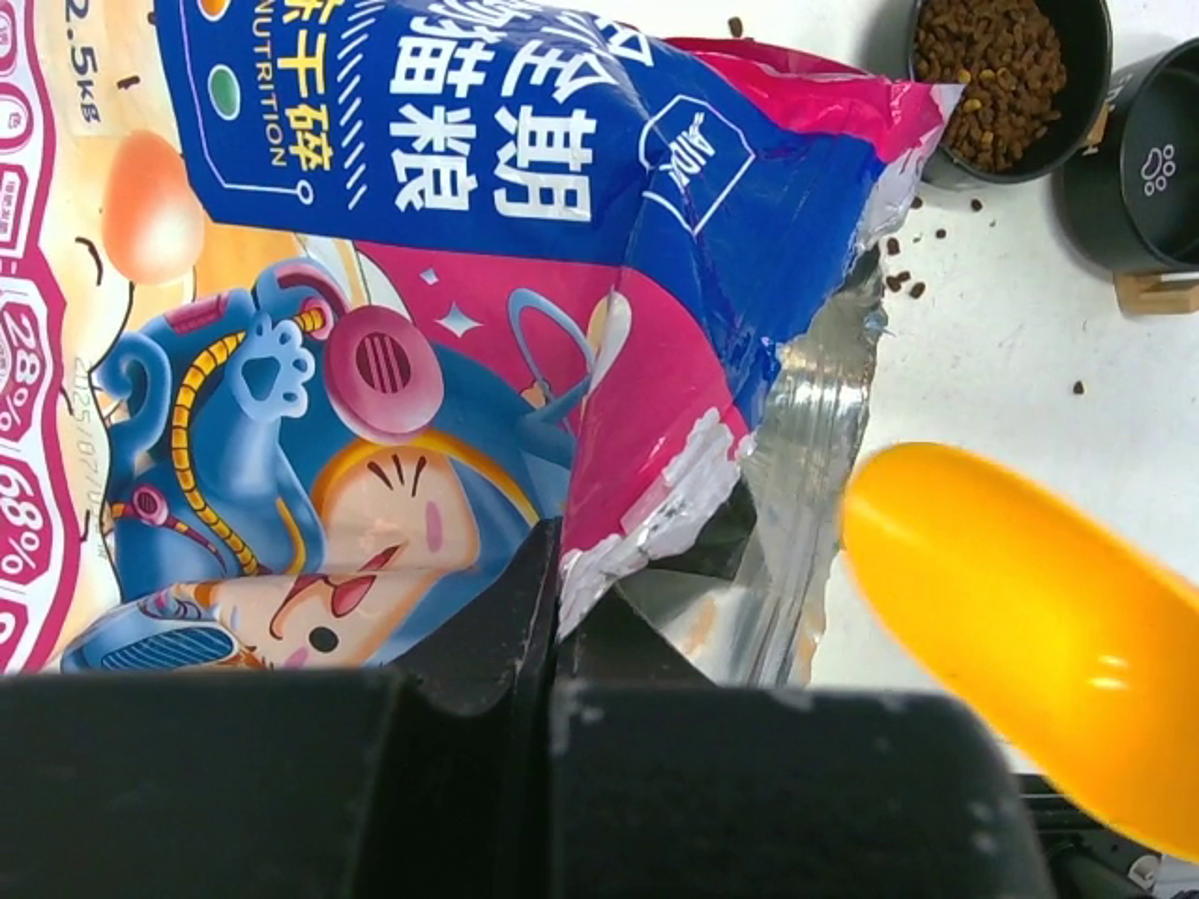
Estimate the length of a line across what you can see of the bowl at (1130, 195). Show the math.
Real size ≈ 11.4 cm
Opposite edges: (1129, 68), (1129, 272)
Size in the image = 272 - 68 = 204 px
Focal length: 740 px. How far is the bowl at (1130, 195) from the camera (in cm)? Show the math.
Depth = focal length × real size / size in the image = 740 × 11.4 / 204 = 41.4 cm
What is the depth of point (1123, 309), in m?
0.477
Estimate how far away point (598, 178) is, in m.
0.146
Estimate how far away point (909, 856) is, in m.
0.029
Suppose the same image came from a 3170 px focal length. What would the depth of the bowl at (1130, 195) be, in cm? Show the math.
Depth = focal length × real size / size in the image = 3170 × 11.4 / 204 = 177.1 cm
